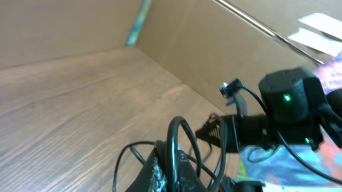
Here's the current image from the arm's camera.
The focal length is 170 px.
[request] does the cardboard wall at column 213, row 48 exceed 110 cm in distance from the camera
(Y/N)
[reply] N
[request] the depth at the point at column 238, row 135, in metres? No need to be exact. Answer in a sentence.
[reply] The estimated depth of the point at column 238, row 135 from the camera is 0.31 m.
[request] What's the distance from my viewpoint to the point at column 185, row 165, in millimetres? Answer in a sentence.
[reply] The point at column 185, row 165 lies at roughly 73 mm from the camera.
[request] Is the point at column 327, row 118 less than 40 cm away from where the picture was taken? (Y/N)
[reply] Y
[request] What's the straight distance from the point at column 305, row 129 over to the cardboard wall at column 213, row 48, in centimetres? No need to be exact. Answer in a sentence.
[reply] distance from the point at column 305, row 129 to the cardboard wall at column 213, row 48 is roughly 66 cm
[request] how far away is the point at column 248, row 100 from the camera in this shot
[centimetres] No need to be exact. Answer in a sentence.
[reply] The point at column 248, row 100 has a depth from the camera of 87 cm.
